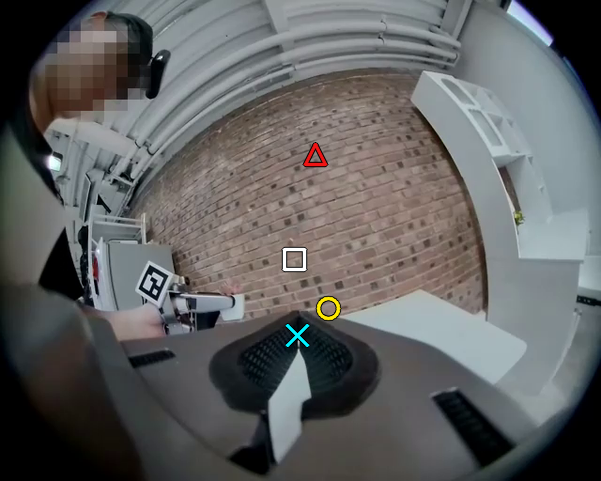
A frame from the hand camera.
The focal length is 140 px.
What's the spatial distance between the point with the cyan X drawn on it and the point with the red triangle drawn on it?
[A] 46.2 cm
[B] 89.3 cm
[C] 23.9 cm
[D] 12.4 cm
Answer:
B
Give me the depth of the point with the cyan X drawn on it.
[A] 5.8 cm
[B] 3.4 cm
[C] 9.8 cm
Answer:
C
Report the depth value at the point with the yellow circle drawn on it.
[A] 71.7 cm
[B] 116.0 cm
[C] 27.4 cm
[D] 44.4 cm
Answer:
A
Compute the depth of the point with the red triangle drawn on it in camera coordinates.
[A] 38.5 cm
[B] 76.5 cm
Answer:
B
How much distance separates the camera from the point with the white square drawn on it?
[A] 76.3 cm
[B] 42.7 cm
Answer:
A
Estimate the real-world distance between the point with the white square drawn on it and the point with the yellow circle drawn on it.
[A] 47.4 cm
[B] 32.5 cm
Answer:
B
